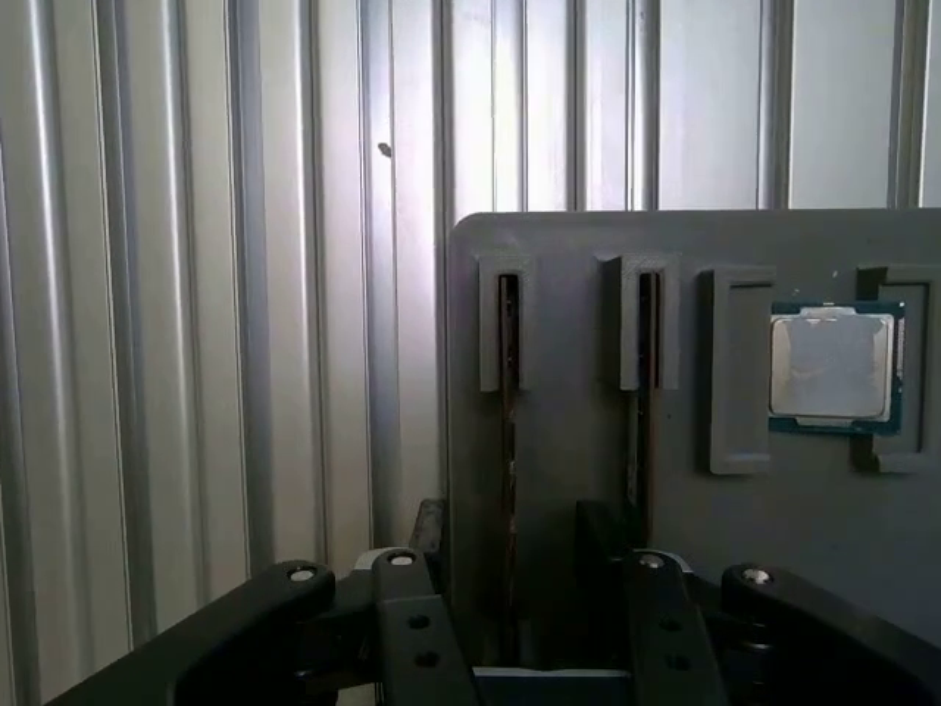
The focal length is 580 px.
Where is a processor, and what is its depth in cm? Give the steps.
Position in the image: (834, 369)
Endpoints: (771, 367), (902, 367)
Size in the image = 902 − 771 = 131 px
Real size ≈ 3.4 cm
Distance = focal length × real size ÷ size in the image = 580 × 3.4 ÷ 131 = 15.1 cm
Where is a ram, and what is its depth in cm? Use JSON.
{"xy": [510, 386], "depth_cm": 16.0}
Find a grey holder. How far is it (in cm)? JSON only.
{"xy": [574, 294], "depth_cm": 16.6}
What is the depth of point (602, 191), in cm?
17.3
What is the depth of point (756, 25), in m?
0.169
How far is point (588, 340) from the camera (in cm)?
16.8
